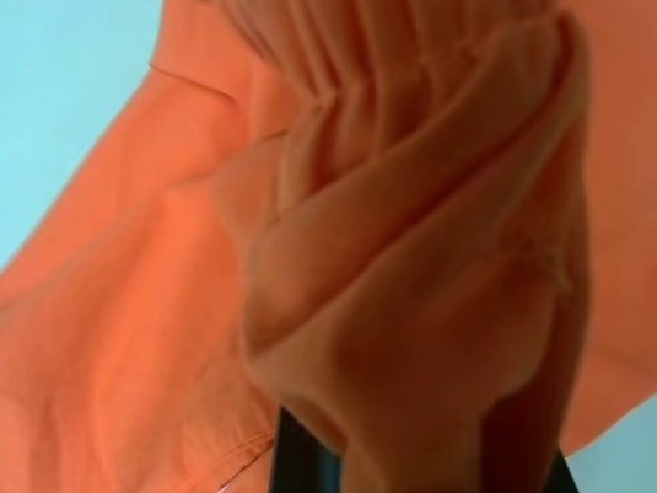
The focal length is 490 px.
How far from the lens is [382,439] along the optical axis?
0.061 meters

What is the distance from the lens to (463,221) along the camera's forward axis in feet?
0.236

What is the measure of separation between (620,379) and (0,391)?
162 millimetres

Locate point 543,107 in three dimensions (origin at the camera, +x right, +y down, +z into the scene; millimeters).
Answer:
(38, -25, 84)

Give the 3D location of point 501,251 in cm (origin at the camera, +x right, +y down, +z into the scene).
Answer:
(2.6, 0.1, 7.3)

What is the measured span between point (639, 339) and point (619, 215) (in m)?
0.033

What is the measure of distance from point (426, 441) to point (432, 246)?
0.026m

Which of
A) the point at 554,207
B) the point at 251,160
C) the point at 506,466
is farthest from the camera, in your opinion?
the point at 251,160

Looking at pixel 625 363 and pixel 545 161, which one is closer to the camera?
pixel 545 161

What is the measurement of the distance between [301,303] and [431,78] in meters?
0.046

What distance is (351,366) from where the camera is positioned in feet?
0.210

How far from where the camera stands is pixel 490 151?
79 millimetres

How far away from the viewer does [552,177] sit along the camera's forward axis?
85mm

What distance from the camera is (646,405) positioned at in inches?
4.84

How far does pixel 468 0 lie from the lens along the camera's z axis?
8.5 centimetres

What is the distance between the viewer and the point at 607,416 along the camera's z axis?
0.123 m

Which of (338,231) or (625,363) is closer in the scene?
(338,231)

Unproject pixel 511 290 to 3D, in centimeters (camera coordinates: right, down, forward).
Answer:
(2.7, 0.7, 7.2)

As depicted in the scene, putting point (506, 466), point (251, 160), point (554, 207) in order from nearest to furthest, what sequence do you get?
1. point (506, 466)
2. point (554, 207)
3. point (251, 160)

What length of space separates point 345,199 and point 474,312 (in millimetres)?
27

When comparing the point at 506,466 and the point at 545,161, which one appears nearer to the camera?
the point at 506,466

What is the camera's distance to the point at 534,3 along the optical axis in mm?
89
